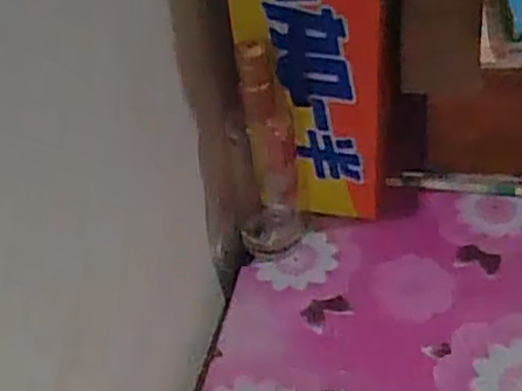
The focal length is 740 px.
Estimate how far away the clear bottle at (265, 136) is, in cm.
77.3
